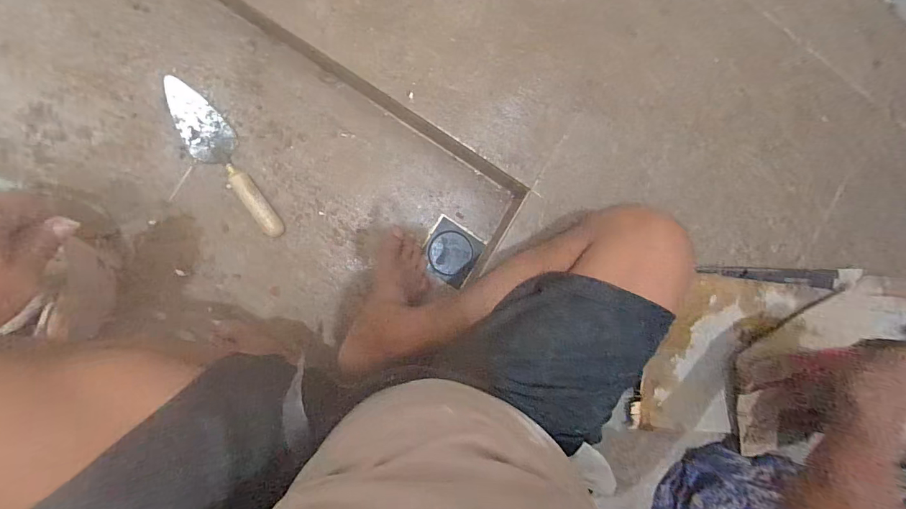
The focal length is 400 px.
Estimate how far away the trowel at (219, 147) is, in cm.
65.8
